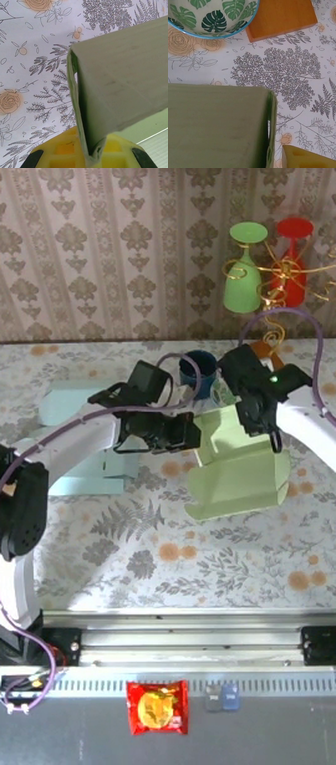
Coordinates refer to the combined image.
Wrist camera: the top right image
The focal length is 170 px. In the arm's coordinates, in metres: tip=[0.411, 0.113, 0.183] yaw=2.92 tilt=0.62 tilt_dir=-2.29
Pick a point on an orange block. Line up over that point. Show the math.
Orange block: pixel (280, 7)
Where the gripper would land: (233, 124)
Gap right in the image ≈ 0.069 m
Gap up in the image ≈ 0.180 m
Image right, in the arm's axes = (cos(yaw), sin(yaw)) = (cos(2.92), sin(2.92)) = (-0.976, 0.220)
Image up, in the arm's axes = (-sin(yaw), cos(yaw)) = (-0.220, -0.976)
Move = gap right × image right + gap up × image up = 0.069 × (-0.976, 0.220) + 0.180 × (-0.220, -0.976) = (-0.107, -0.161) m
New position = tip + move = (0.411, 0.113) + (-0.107, -0.161) = (0.304, -0.048) m
Length of the move = √((-0.107)² + (-0.161)²) = 0.193 m
Lined up before the move (within 0.02 m)? 0.193 ≥ 0.02, so no
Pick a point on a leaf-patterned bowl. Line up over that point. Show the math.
Leaf-patterned bowl: pixel (202, 5)
Where the gripper would land: (233, 124)
Gap right in the image ≈ -0.046 m
Gap up in the image ≈ 0.167 m
Image right, in the arm's axes = (cos(yaw), sin(yaw)) = (cos(2.92), sin(2.92)) = (-0.976, 0.220)
Image up, in the arm's axes = (-sin(yaw), cos(yaw)) = (-0.220, -0.976)
Move = gap right × image right + gap up × image up = -0.046 × (-0.976, 0.220) + 0.167 × (-0.220, -0.976) = (0.008, -0.173) m
New position = tip + move = (0.411, 0.113) + (0.008, -0.173) = (0.419, -0.060) m
Length of the move = √(0.008² + (-0.173)²) = 0.173 m
Lined up before the move (within 0.02 m)? 0.173 ≥ 0.02, so no
